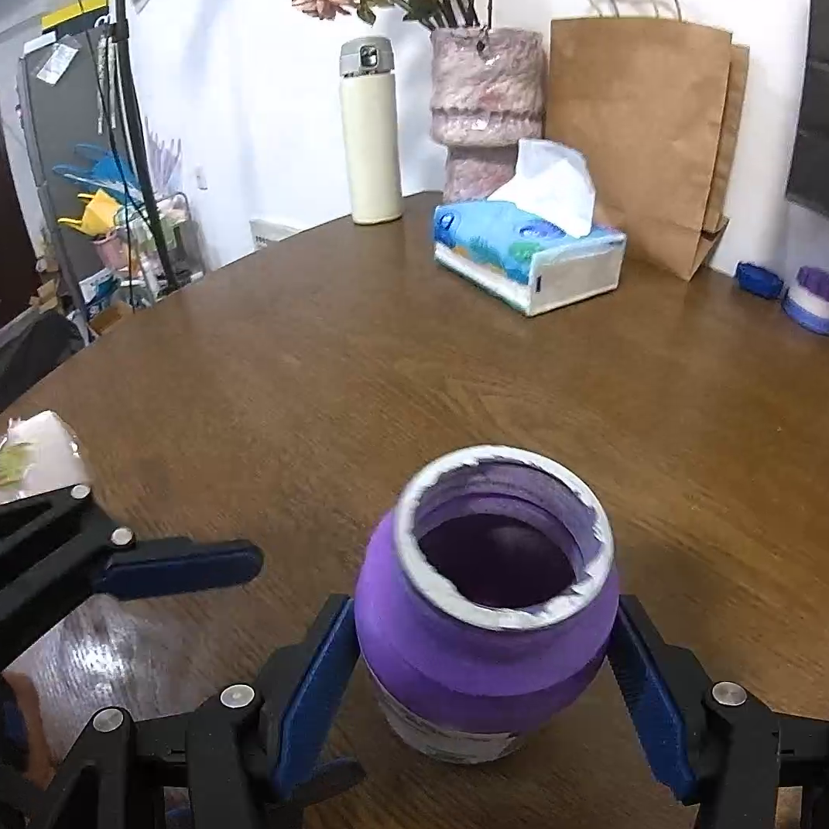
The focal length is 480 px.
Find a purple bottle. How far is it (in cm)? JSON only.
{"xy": [453, 640], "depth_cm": 8.1}
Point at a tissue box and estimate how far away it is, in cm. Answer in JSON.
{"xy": [518, 255], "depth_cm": 30.7}
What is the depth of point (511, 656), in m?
0.082
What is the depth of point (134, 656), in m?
0.159
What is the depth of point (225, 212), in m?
1.131
